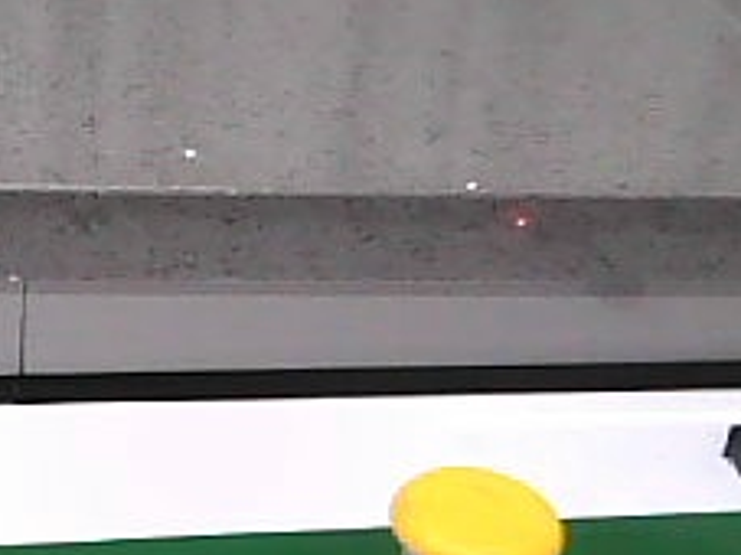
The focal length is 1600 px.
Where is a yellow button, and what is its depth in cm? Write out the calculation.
Position in the image: (481, 527)
Endpoints: (393, 525), (563, 525)
Apparent size = 563 - 393 = 170 px
Physical size: about 3.9 cm
Depth = focal length * physical size / apparent size = 1600 * 3.9 / 170 = 36.7 cm
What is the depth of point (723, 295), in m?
0.673
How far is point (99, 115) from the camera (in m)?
0.646
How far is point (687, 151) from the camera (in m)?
0.664
